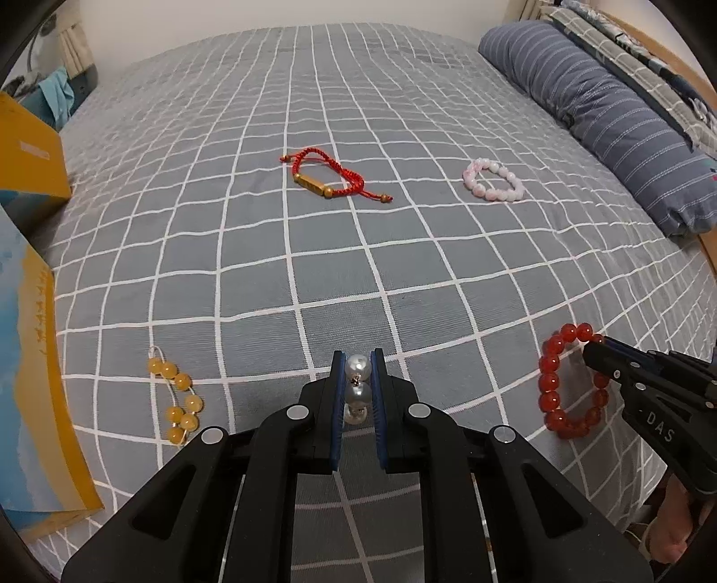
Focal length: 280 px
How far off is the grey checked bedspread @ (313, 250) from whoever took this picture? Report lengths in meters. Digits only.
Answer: 0.173
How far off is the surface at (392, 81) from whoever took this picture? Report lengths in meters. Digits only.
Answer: 0.411
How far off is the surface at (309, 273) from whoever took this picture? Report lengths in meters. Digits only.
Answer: 0.165
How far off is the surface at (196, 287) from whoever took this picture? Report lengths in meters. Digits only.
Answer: 0.155
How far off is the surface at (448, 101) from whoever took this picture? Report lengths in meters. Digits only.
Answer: 0.389
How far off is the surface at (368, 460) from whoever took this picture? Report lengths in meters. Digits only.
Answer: 0.119
